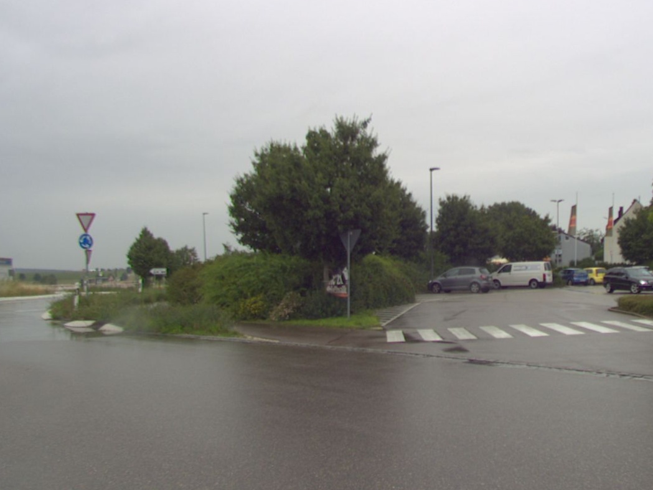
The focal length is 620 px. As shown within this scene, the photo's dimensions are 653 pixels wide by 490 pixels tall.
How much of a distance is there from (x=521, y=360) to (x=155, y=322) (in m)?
11.1

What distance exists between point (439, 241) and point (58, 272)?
91.6 ft

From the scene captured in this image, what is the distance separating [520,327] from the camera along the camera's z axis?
15057 millimetres

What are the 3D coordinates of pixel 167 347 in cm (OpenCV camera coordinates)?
(-426, 275, 1763)

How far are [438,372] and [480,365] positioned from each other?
3.39ft

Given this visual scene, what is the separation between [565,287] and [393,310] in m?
28.6

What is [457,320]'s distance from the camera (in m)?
18.0

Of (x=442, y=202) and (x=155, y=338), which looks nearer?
(x=155, y=338)

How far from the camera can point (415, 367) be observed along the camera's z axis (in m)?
10.1

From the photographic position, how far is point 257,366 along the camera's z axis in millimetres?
10910

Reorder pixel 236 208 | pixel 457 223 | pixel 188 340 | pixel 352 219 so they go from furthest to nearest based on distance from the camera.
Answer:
1. pixel 457 223
2. pixel 236 208
3. pixel 352 219
4. pixel 188 340

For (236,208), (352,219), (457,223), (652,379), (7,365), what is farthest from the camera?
(457,223)

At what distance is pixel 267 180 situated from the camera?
21311 mm

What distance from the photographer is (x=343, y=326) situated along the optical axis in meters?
17.6

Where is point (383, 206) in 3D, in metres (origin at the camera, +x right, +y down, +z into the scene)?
(1.77, -1.16, 19.12)

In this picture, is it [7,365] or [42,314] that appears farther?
[42,314]

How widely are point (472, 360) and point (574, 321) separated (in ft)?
21.3

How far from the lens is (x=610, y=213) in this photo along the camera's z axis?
71.9 meters

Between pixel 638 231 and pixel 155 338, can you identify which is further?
pixel 638 231

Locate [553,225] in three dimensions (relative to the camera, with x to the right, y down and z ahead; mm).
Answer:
(18845, -1597, 49638)

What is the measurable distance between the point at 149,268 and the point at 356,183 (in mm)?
57892

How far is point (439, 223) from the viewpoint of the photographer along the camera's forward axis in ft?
151

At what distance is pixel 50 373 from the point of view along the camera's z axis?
431 inches
